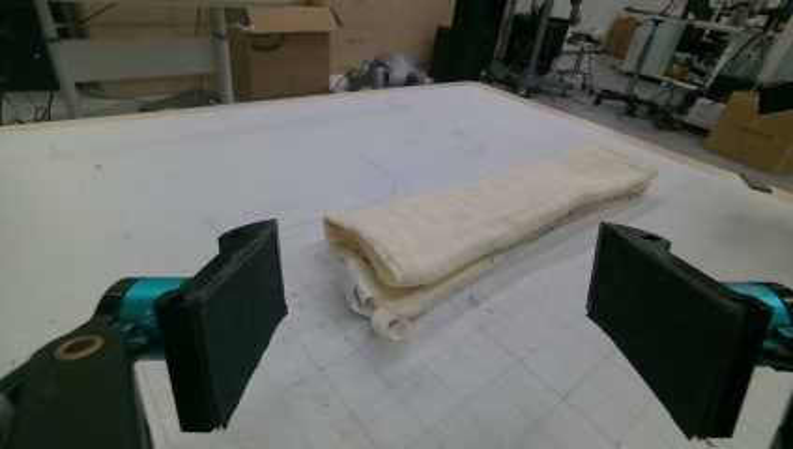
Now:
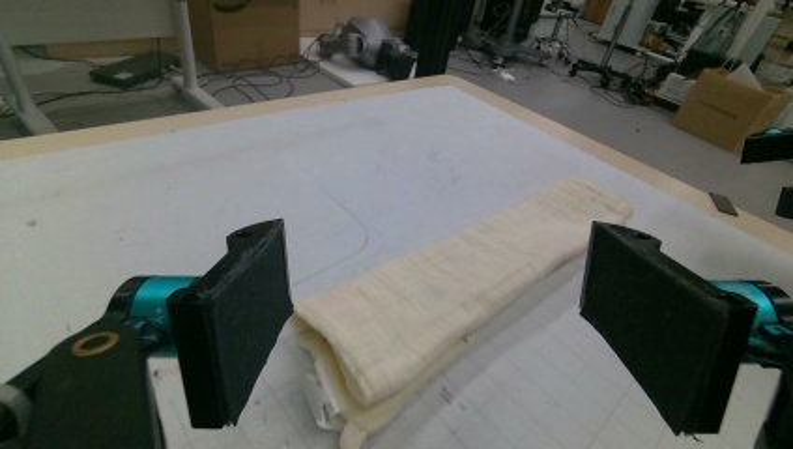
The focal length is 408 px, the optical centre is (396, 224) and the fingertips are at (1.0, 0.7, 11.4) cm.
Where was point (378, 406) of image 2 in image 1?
[408, 297]
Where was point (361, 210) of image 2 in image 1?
[390, 168]
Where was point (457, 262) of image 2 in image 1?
[482, 198]
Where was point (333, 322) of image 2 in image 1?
[366, 224]
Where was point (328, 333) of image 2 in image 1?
[360, 230]
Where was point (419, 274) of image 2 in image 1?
[446, 204]
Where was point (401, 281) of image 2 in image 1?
[428, 207]
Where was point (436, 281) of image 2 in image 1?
[462, 209]
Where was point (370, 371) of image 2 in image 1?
[400, 259]
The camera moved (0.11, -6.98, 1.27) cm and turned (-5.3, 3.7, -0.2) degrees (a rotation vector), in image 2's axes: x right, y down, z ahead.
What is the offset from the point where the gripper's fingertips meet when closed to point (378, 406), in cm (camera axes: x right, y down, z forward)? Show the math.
Match in image 1: (408, 297)
Lens distortion: small
Without the rotation = (408, 297) rotated by (5.3, -3.7, 0.2) degrees = (381, 259)
Parallax in y = 259 - 406 = -147 px
Pixels from centre = 259 - 224 = 35 px
Depth = (focal length * move down - pixels from centre * move ahead) / parallax = (408 * (-6.98) - 35 * 1.27) / (-147) = (-2847.84 - 44.45) / (-147) = -2892.29 / (-147) = 19.7 cm
Right of the camera = (x - centre x) * depth / focal length = (378 - 396) * 19.7 / 408 = -0.9 cm
Down from the camera = (y - centre y) * depth / focal length = (406 - 224) * 19.7 / 408 = 8.8 cm
From the fingertips = (right, down, depth) - fingertips = (-0.9, 8.8, 19.7) - (1.0, 0.7, 11.4) = (-1.9, 8.1, 8.3) cm
Between the fingers? no
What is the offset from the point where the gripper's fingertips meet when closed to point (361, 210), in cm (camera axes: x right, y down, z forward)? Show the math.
Match in image 1: (390, 168)
Lens distortion: small
Without the rotation = (390, 168) rotated by (5.3, -3.7, 0.2) degrees = (364, 129)
Parallax in y = 129 - 210 = -81 px
Pixels from centre = 129 - 224 = -95 px
Depth = (focal length * move down - pixels from centre * move ahead) / parallax = (408 * (-6.98) - (-95) * 1.27) / (-81) = (-2847.84 - (-120.65)) / (-81) = -2727.19 / (-81) = 33.7 cm
Right of the camera = (x - centre x) * depth / focal length = (361 - 396) * 33.7 / 408 = -2.9 cm
Down from the camera = (y - centre y) * depth / focal length = (210 - 224) * 33.7 / 408 = -1.2 cm
From the fingertips = (right, down, depth) - fingertips = (-2.9, -1.2, 33.7) - (1.0, 0.7, 11.4) = (-3.9, -1.9, 22.3) cm
Between the fingers? no
